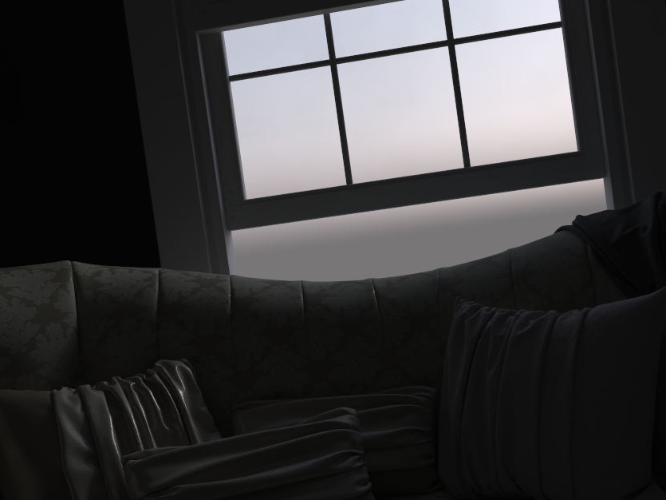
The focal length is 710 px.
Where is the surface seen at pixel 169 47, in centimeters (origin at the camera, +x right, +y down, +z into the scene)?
(-58, -72, 255)

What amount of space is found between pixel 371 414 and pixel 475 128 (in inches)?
47.8

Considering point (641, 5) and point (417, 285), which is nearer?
point (417, 285)

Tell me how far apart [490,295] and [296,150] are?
1021 mm

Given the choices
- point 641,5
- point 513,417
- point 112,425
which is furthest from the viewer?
point 641,5

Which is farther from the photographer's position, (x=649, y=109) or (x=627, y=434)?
(x=649, y=109)

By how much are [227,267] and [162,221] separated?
0.29 metres

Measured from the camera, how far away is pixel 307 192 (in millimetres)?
2580

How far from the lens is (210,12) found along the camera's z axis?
8.38 ft

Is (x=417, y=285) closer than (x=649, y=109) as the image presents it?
Yes

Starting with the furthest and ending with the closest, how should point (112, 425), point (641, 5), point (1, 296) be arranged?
point (641, 5), point (1, 296), point (112, 425)

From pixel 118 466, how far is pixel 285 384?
49 cm

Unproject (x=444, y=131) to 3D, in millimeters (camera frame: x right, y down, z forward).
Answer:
(401, -425, 2530)

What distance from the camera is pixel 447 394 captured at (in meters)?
1.75

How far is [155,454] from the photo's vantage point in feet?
5.20

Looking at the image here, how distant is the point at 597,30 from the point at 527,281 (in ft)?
3.37

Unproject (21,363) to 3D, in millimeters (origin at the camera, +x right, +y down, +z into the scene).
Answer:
(-782, 284, 1801)

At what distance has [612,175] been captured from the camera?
7.80 feet

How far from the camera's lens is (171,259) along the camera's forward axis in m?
2.56

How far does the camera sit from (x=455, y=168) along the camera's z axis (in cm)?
253

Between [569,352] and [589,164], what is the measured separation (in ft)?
3.72

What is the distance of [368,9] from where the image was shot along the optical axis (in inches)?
101

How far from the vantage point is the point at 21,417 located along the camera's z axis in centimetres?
165
